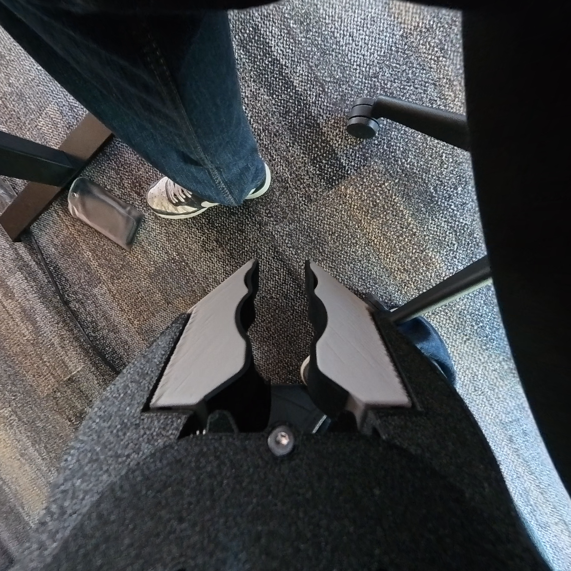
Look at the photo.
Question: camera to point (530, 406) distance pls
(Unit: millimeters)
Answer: That's 170 mm.

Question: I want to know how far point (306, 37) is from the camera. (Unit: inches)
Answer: That's 19.0 in.

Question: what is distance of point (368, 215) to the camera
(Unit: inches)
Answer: About 20.4 in.

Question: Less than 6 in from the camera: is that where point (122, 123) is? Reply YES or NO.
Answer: NO.

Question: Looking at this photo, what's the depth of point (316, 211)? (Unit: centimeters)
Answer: Somewhere near 53.7 cm.

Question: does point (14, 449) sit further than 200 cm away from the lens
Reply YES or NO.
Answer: NO.

